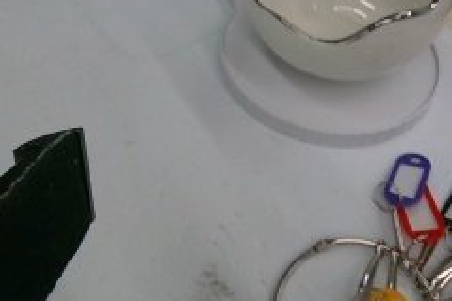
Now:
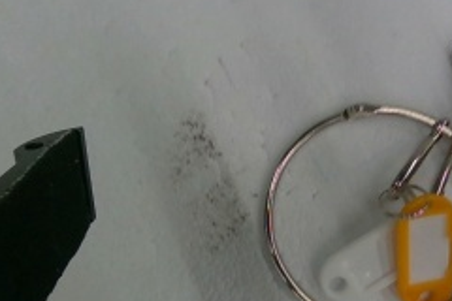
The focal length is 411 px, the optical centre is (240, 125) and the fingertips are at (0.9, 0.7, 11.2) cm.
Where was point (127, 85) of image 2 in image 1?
[158, 253]
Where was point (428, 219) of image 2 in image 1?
out of view
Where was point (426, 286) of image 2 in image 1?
out of view
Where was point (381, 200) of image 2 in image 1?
out of view
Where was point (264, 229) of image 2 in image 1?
out of view
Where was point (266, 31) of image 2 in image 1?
[249, 202]
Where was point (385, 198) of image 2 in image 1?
out of view
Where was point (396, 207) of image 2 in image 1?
out of view
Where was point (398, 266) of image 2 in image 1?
out of view
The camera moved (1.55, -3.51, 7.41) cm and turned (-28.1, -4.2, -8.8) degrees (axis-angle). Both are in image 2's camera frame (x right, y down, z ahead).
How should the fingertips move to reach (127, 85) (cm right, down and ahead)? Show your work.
Match in image 1: (158, 253)
Lens distortion: small
Corrected for the turn = (158, 253) rotated by (28.1, 4.2, 8.8) degrees = (188, 36)
Shift in x = 188 - 127 = 61 px
Pixels from centre = 188 - 240 = -52 px
Depth = (focal length × move right - pixels from centre × move ahead) / shift = (411 × 1.55 - (-52) × 7.41) / 61 = (637.05 - (-385.32)) / 61 = 1022.37 / 61 = 16.8 cm
Right of the camera = (x - centre x) × depth / focal length = (127 - 240) × 16.8 / 411 = -4.6 cm
Down from the camera = (y - centre y) × depth / focal length = (85 - 125) × 16.8 / 411 = -1.6 cm
From the fingertips = (right, down, depth) - fingertips = (-4.6, -1.6, 16.8) - (0.9, 0.7, 11.2) = (-5.5, -2.3, 5.6) cm
If I closed now, would that point be between the fingertips? no
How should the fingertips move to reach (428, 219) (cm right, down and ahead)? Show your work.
Match in image 1: out of view, so can't triangulate
Depth ≈ 14.2 cm
Right of the camera = (x - centre x) × depth / focal length = (428 - 240) × 14.2 / 411 = 6.5 cm
Down from the camera = (y - centre y) × depth / focal length = (219 - 125) × 14.2 / 411 = 3.2 cm
From the fingertips = (right, down, depth) - fingertips = (6.5, 3.2, 14.2) - (0.9, 0.7, 11.2) = (5.6, 2.5, 3.0) cm
If I closed now, would that point be between the fingertips? no
